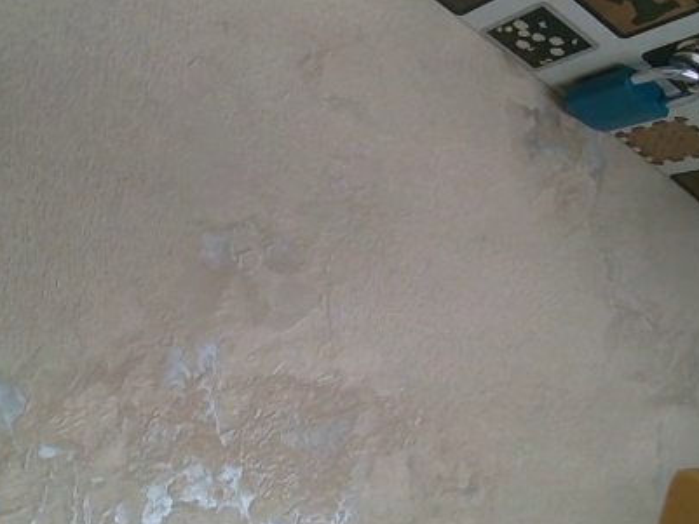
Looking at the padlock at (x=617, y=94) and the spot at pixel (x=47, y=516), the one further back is the padlock at (x=617, y=94).
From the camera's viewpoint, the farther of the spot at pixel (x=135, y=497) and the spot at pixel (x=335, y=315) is the spot at pixel (x=335, y=315).
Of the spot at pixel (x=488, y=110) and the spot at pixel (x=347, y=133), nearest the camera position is the spot at pixel (x=347, y=133).
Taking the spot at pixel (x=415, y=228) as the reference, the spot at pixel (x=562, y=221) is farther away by 1.5 inches.
